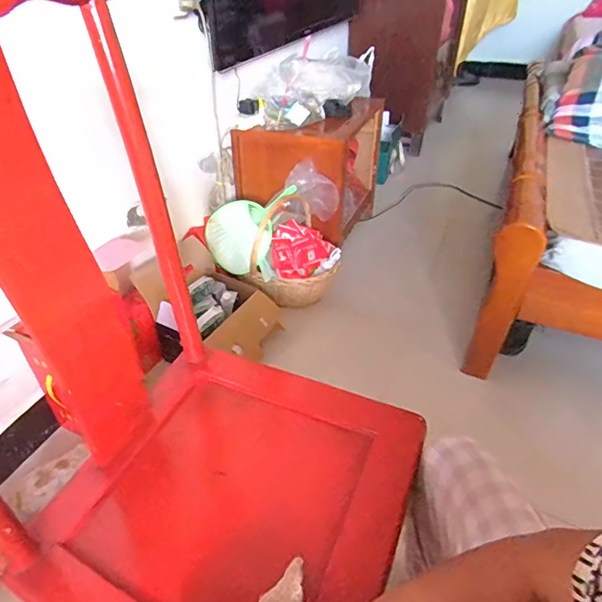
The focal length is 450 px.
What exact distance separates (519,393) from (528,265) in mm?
419

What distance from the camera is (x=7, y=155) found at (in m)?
0.41

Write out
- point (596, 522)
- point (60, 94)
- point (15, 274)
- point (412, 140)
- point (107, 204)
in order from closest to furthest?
point (15, 274), point (60, 94), point (107, 204), point (596, 522), point (412, 140)

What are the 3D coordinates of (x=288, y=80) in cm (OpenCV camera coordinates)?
(-4.7, -78.4, 155.6)

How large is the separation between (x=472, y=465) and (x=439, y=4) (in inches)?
91.47

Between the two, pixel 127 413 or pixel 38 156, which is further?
pixel 127 413

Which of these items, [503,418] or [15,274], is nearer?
[15,274]

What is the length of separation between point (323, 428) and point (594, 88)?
1639 millimetres

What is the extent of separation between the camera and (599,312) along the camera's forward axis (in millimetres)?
1038

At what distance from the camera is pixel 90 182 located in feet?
3.50

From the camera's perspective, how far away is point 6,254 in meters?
0.43

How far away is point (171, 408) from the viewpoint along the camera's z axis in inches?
27.50

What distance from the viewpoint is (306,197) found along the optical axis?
150.3 centimetres

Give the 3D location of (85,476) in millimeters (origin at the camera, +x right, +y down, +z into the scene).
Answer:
(-283, 229, 576)

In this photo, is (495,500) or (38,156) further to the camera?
(495,500)

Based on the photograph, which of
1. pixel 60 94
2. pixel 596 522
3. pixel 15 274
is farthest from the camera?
pixel 596 522

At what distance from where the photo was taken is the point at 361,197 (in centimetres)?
188.3

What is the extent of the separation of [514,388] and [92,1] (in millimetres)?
1295

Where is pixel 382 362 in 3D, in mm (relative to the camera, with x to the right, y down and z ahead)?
(236, 180, 1368)

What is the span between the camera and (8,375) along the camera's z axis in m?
1.03

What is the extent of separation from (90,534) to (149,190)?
441 mm

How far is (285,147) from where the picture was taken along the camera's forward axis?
1.50 metres

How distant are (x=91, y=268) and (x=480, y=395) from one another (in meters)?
1.15
